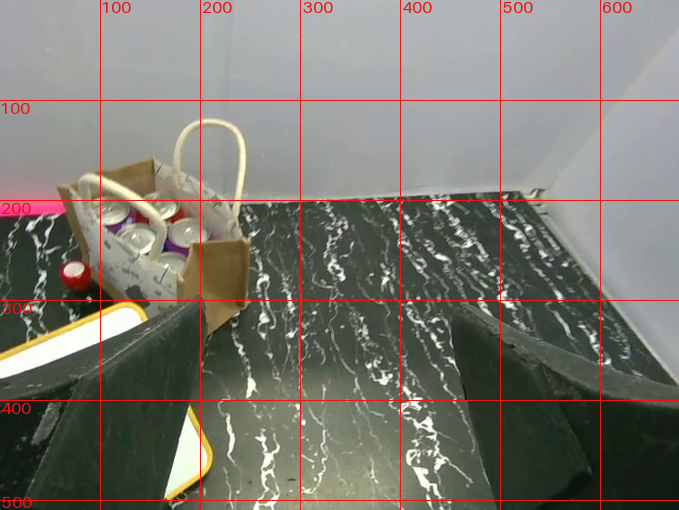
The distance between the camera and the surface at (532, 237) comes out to ninety centimetres.
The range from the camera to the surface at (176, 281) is forty-seven centimetres.
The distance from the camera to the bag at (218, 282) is fifty-seven centimetres.
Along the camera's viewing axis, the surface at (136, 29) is fifty-four centimetres out.
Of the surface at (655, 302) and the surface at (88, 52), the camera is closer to the surface at (88, 52).
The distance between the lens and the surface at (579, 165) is ninety-four centimetres.
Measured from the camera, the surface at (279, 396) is fifty-six centimetres away.
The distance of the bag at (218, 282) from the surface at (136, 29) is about thirty-five centimetres.
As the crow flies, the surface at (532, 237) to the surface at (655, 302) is twenty-five centimetres.
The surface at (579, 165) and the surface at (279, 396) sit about eighty-five centimetres from each other.
